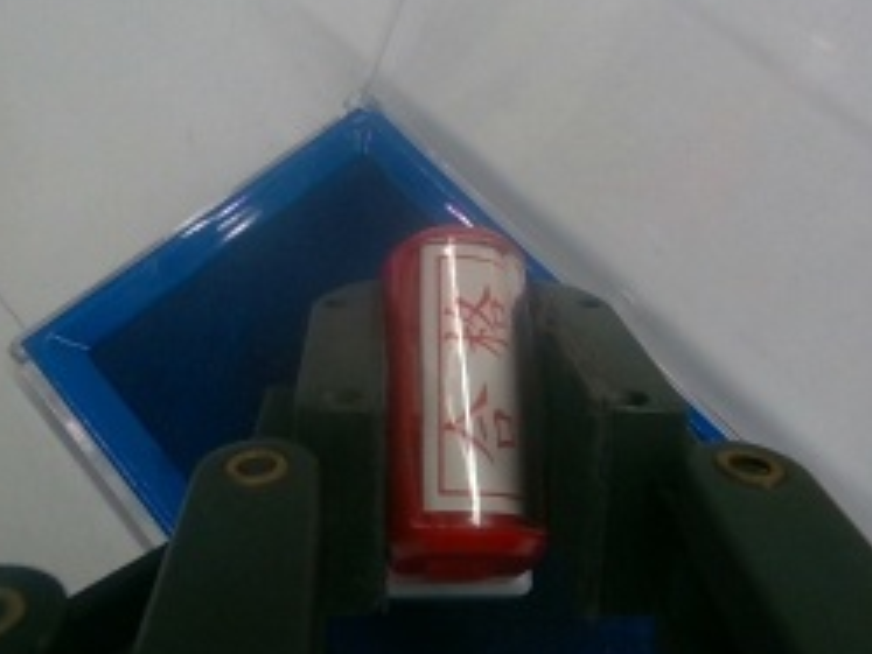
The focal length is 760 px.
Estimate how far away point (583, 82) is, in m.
0.185
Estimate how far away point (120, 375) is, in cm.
13.3
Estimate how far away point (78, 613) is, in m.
0.062
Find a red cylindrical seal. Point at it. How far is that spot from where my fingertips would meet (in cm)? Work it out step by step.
Where the fingertips would meet: pixel (447, 351), depth ~ 11.2 cm
Red cylindrical seal: pixel (464, 533), depth ~ 8.4 cm
Ahead = object depth - fingertip depth = 8.4 - 11.2 = -2.8 cm
Right of the fingertips ~ 0.0 cm
Down from the fingertips ~ 1.8 cm
Total distance = sqrt(ahead**2 + right**2 + down**2) = sqrt((-2.8)**2 + 0.0**2 + 1.8**2) = 3.3 cm
